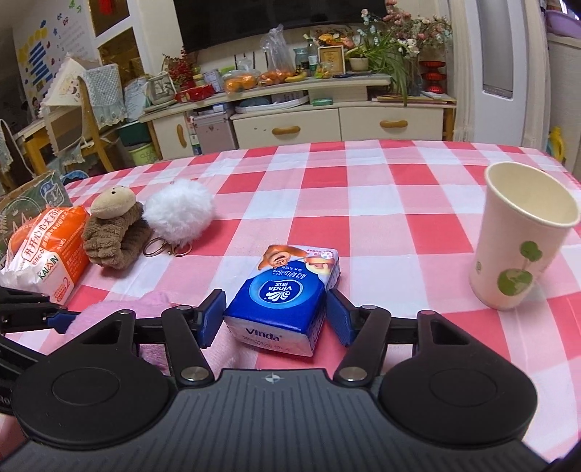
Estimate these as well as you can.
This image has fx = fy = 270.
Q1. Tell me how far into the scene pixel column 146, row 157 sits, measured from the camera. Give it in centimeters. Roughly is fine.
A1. Maybe 148 centimeters.

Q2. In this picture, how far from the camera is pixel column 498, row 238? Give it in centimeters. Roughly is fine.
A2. Roughly 10 centimeters.

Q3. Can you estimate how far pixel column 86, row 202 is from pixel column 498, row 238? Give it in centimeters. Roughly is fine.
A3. Close to 54 centimeters.

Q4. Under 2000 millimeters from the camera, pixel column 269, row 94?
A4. Yes

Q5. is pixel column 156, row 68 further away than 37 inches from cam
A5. Yes

